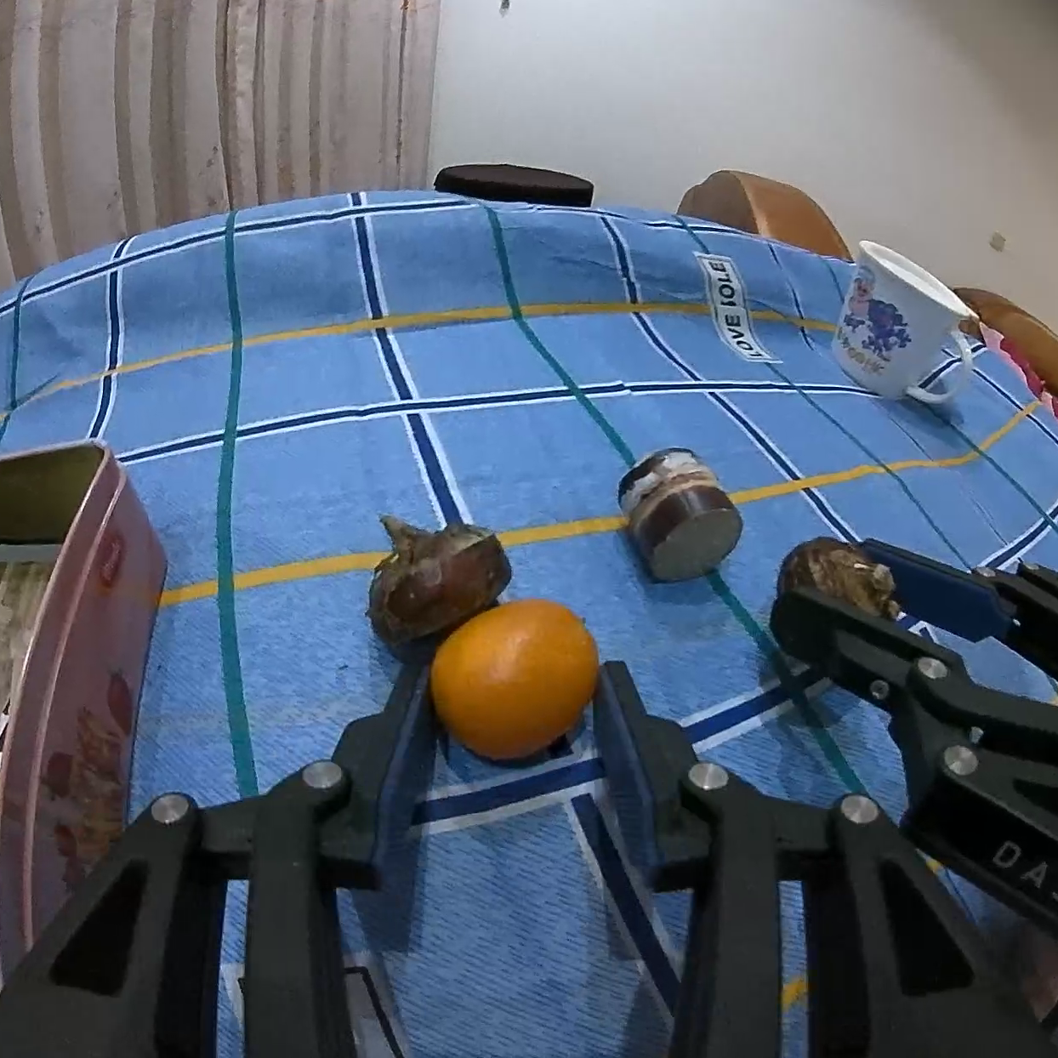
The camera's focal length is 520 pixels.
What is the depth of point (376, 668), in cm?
13.6
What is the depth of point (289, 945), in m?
0.043
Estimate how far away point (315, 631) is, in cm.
14.0
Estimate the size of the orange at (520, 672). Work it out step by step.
True span ~ 3.8 cm
Edges: (446, 727), (584, 627)
Apparent span = sqrt((584 - 446)**2 + (727 - 627)**2) = 170 px
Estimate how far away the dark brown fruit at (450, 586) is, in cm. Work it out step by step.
True span ~ 3.2 cm
Edges: (373, 578), (500, 592)
Apparent span = sqrt((500 - 373)**2 + (592 - 578)**2) = 128 px
Distance = focal length * true span / apparent span = 520 * 3.2 / 128 = 13.0 cm
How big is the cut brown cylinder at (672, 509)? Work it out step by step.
True span ~ 4.3 cm
Edges: (640, 461), (711, 568)
Apparent span = sqrt((711 - 640)**2 + (568 - 461)**2) = 128 px
